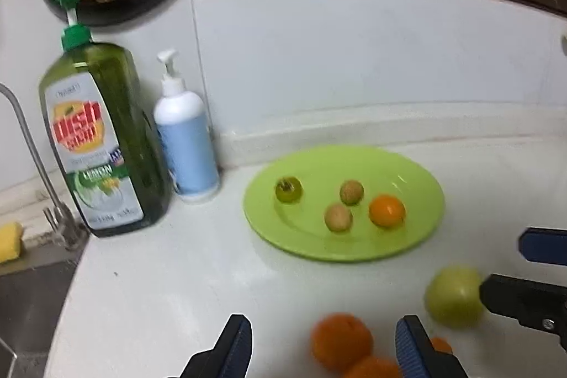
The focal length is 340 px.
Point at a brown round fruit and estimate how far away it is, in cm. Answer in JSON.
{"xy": [350, 191], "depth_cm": 36.3}
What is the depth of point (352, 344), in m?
0.211
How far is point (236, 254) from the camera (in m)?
0.330
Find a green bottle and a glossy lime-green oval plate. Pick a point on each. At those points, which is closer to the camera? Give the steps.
Green bottle: at (105, 146), depth: about 28.9 cm
Glossy lime-green oval plate: at (295, 228), depth: about 34.5 cm
Comparison: 28.9 < 34.5
Closer to the camera: green bottle
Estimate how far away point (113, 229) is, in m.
0.351
